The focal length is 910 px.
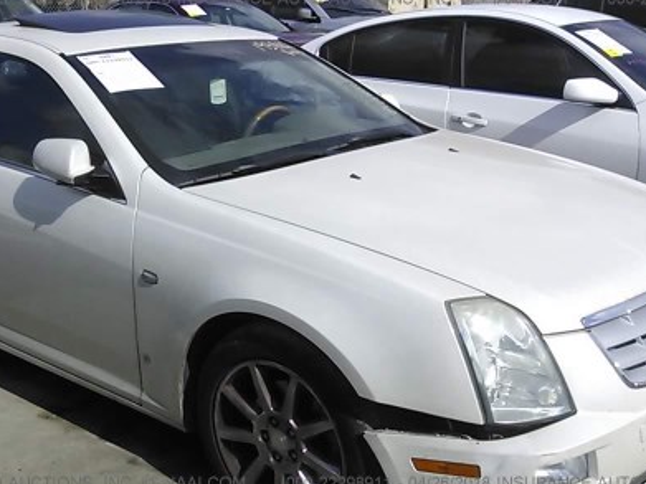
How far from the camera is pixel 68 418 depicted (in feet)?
12.5

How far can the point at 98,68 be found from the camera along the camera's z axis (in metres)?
3.50

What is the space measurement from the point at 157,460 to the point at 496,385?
1624 mm

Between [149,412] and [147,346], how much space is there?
11.6 inches

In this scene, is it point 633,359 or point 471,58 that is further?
point 471,58

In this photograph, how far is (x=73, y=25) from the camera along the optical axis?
3997 mm

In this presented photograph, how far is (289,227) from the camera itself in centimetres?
284

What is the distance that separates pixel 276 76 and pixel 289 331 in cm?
161

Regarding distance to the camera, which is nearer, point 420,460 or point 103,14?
point 420,460

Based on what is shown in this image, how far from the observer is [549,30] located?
18.7 ft

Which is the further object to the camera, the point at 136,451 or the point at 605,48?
the point at 605,48

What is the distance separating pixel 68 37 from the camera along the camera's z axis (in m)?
3.79

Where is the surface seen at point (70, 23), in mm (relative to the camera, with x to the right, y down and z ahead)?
(-1123, -967, 4042)

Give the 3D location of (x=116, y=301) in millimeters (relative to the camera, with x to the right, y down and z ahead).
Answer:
(-731, 210, 3181)

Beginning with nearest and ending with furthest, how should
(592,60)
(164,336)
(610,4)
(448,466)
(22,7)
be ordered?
(448,466) < (164,336) < (592,60) < (610,4) < (22,7)

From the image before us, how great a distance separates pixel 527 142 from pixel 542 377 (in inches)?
133

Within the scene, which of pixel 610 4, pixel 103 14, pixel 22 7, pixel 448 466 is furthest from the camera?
pixel 22 7

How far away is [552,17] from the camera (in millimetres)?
5850

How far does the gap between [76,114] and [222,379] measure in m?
1.20

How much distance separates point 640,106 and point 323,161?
2.63 meters

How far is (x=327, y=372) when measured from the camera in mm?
2608

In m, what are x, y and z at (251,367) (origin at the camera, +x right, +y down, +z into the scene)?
(-0.22, 0.39, 2.83)

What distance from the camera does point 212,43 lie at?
3977 mm
